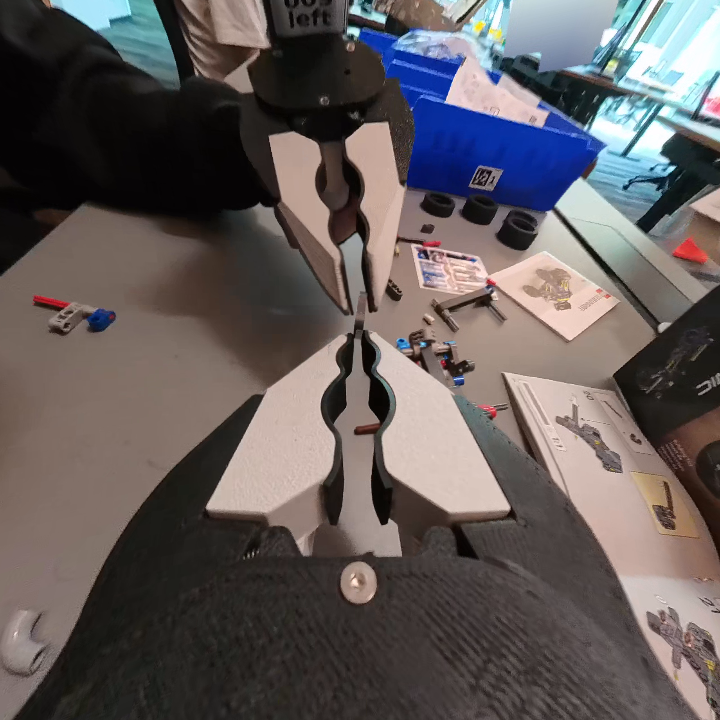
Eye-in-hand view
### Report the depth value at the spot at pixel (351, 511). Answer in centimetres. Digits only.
16.5

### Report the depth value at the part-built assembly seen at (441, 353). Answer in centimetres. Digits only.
21.1

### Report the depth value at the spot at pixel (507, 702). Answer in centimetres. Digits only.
3.9

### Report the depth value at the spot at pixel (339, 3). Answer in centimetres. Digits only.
16.4

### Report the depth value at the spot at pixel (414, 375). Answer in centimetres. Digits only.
10.3

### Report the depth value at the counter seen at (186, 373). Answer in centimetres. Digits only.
19.5

